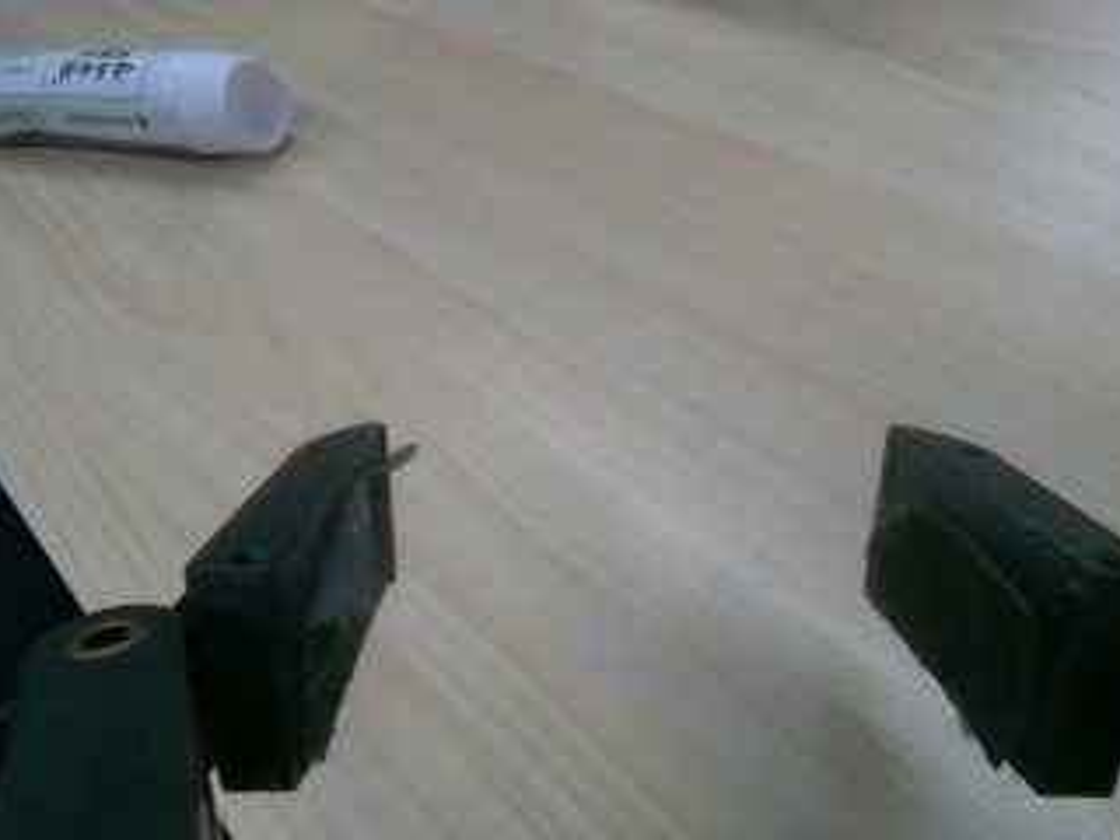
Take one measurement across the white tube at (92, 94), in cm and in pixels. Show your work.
Actual size ≈ 2.9 cm
Edge pixels: (92, 143), (93, 49)
Apparent size = √((93 − 92)² + (143 − 49)²) = 94 px
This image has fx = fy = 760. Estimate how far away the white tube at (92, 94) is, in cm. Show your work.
Depth = focal length × actual size ÷ apparent size = 760 × 2.9 ÷ 94 = 23.4 cm
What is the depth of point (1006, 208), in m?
0.17
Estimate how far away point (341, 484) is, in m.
0.08
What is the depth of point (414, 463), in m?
0.16
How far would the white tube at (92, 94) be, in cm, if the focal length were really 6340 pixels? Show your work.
Depth = focal length × actual size ÷ apparent size = 6340 × 2.9 ÷ 94 = 195.6 cm
